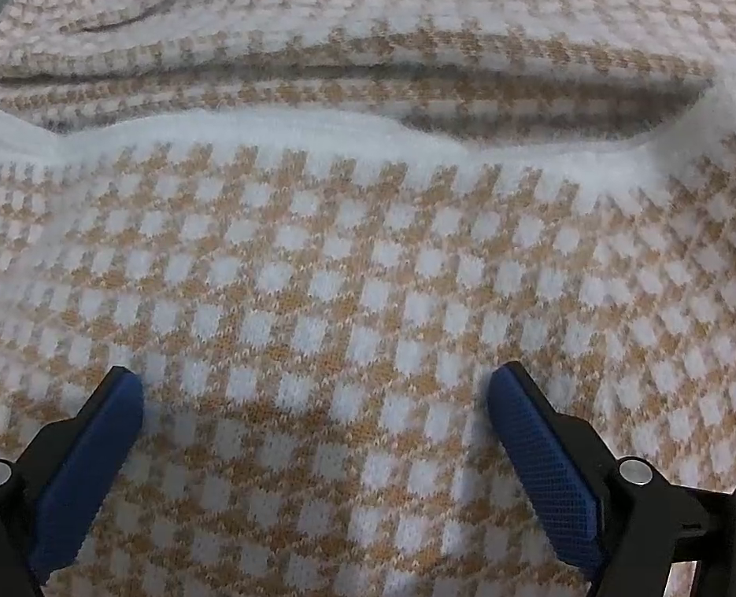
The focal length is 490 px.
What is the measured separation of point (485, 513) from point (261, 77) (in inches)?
5.64

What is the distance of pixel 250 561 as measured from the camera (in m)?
0.10

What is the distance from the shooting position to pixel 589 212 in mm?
122

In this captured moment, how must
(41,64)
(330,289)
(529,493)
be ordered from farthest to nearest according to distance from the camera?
(41,64)
(330,289)
(529,493)

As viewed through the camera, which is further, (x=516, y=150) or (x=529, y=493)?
(x=516, y=150)

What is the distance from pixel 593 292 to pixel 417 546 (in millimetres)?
75

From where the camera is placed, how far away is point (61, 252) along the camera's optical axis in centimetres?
12.2

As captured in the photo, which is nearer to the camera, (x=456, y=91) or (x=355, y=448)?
(x=355, y=448)

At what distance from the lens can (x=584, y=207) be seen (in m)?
0.12

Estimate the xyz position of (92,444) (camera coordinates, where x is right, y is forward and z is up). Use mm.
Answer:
(-52, 80, -30)

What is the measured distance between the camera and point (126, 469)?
0.11 metres

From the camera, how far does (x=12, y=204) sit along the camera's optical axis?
0.15 meters

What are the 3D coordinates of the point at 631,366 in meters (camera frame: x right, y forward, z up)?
(0.068, 0.111, -0.019)

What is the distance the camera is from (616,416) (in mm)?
107

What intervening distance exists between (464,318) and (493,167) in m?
0.04

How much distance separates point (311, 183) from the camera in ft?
0.41

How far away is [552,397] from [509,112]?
0.09 meters

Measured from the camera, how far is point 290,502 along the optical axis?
10.3 centimetres

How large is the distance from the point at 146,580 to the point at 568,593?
101 millimetres

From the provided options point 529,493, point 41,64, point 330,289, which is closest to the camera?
point 529,493

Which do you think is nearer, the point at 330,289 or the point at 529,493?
the point at 529,493

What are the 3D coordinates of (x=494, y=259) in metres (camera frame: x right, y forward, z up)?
(0.033, 0.121, 0.010)

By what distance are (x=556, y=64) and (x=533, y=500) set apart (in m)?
0.12
